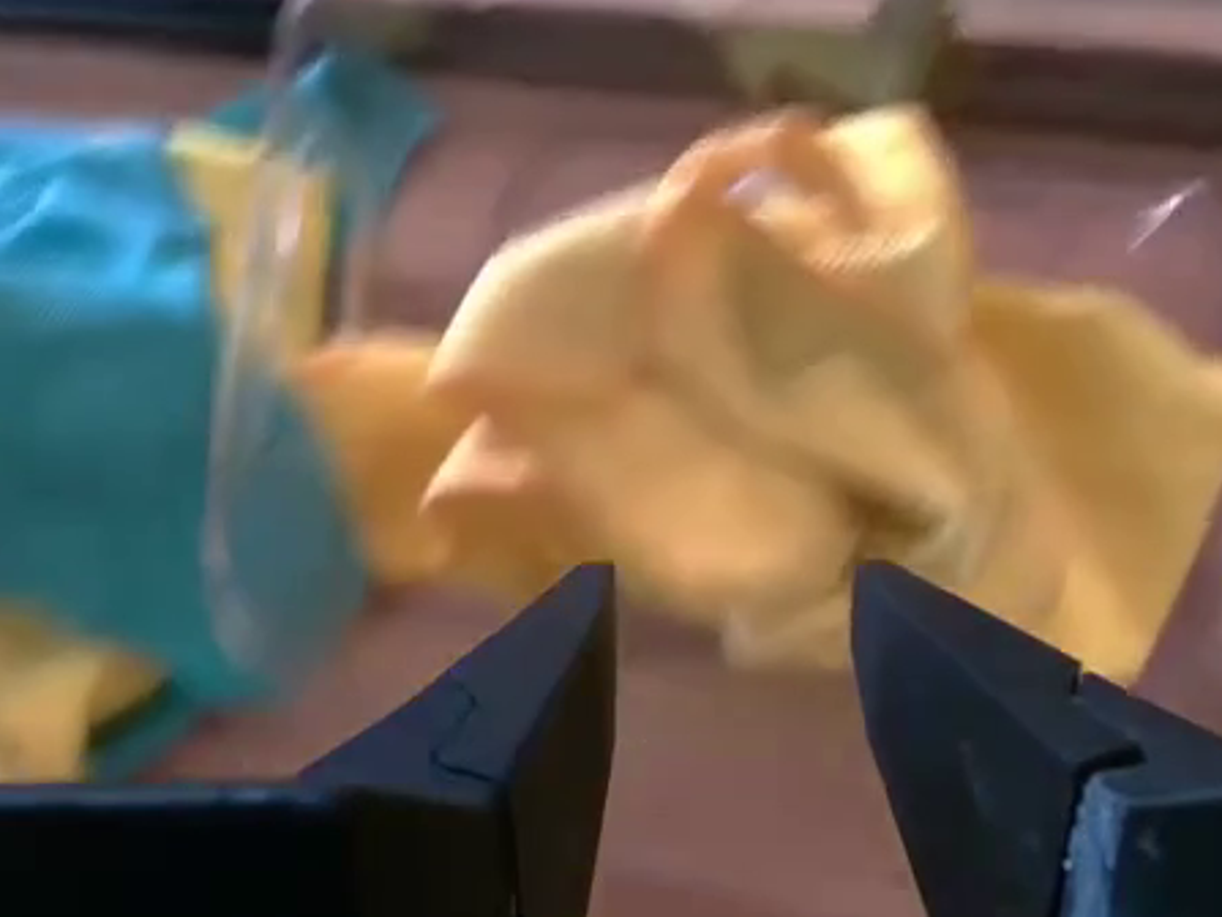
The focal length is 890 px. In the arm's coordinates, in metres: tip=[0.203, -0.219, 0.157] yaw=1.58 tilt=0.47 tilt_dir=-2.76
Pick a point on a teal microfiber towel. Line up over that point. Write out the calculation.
Teal microfiber towel: at (1, 326)
Where the gripper would land: (781, 562)
Gap right in the picture: about -0.187 m
Gap up in the picture: about 0.055 m
Picture right, in the arm's axes = (cos(yaw), sin(yaw)) = (cos(1.58), sin(1.58)) = (-0.009, 1.000)
Picture up, in the arm's axes = (-sin(yaw), cos(yaw)) = (-1.000, -0.009)
Move = gap right * picture right + gap up * picture up = -0.187 * (-0.009, 1.000) + 0.055 * (-1.000, -0.009) = (-0.053, -0.187) m
Target = tip + move = (0.203, -0.219) + (-0.053, -0.187) = (0.150, -0.406) m
Length of the move = sqrt((-0.053)^2 + (-0.187)^2) = 0.194 m
Lined up already (within 0.02 m)? 0.194 >= 0.02, so no
